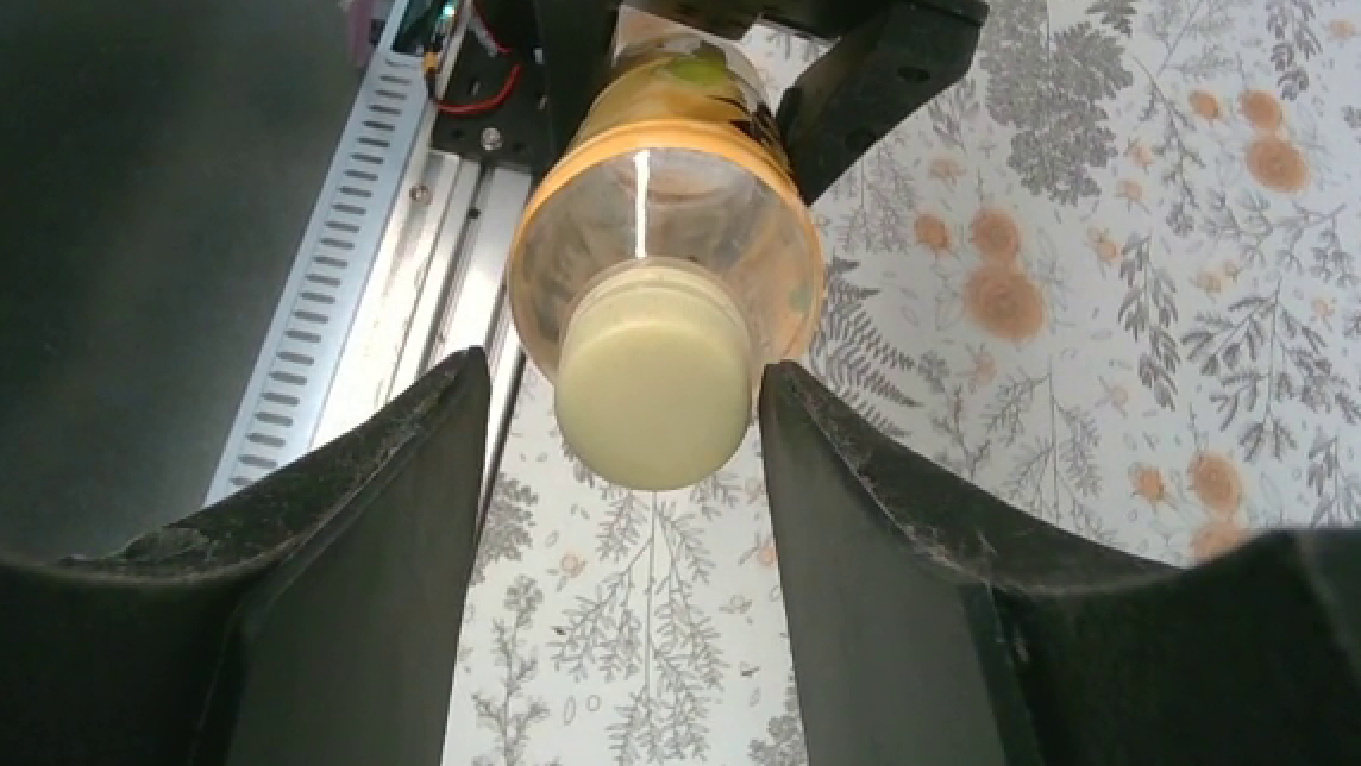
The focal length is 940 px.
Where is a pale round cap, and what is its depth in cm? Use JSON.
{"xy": [657, 379], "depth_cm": 14.4}
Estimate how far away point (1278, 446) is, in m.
0.510
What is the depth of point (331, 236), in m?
0.510
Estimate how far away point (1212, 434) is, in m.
0.509
